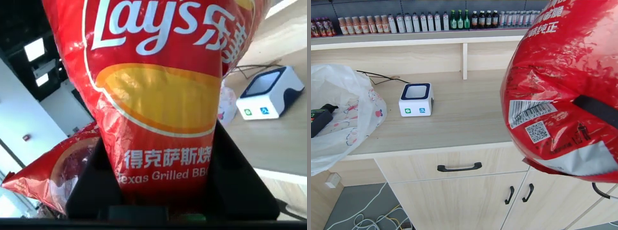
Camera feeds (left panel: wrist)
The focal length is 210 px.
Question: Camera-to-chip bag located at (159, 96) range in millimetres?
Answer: 66 mm

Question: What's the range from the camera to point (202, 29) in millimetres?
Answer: 67 mm

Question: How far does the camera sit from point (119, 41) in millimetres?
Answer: 65 mm

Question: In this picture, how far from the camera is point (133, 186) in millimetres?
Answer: 73 mm

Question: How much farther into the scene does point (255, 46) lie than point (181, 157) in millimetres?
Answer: 727 mm

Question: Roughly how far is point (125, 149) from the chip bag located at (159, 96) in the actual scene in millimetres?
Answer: 21 mm

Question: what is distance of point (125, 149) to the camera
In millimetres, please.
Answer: 69 mm

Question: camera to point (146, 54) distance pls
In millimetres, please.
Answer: 64 mm

